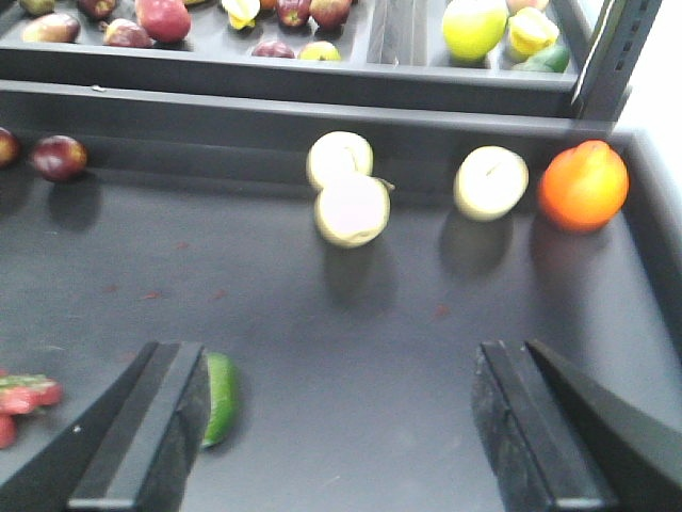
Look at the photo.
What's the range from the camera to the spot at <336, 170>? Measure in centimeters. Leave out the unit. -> 65
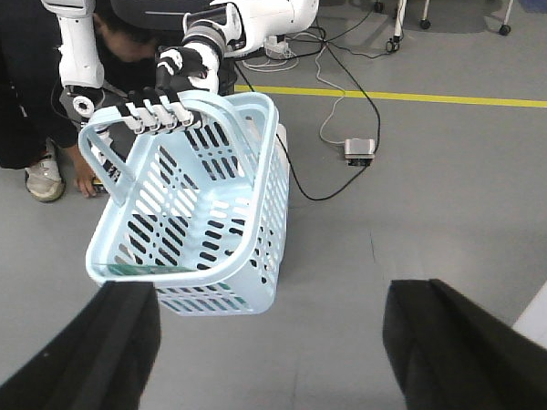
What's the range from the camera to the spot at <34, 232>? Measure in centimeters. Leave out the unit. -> 150
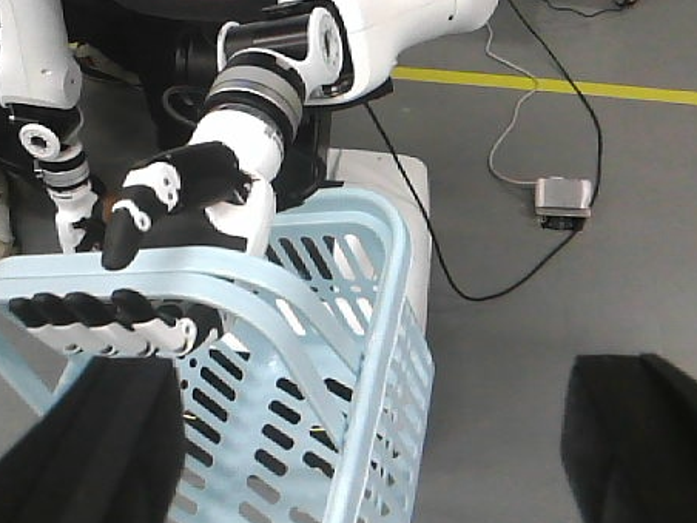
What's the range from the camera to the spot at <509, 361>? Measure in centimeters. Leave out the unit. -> 138
